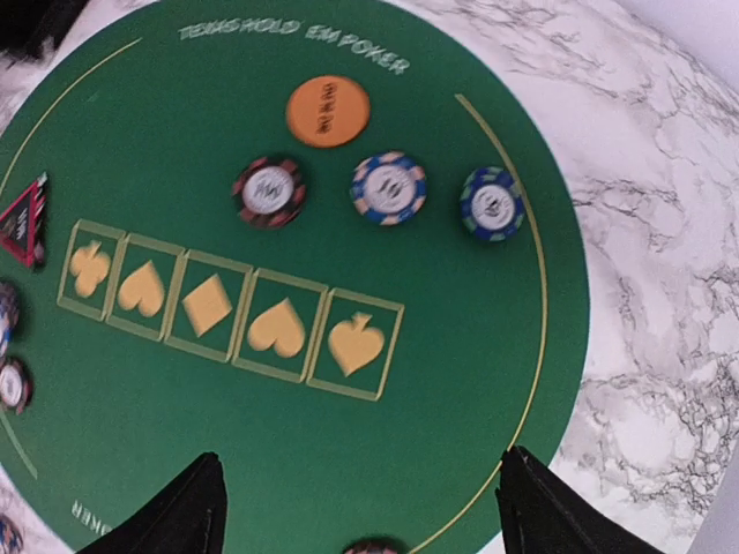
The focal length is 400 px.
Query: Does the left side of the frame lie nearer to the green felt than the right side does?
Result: Yes.
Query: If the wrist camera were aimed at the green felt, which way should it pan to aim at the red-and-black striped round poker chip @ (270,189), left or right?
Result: Right.
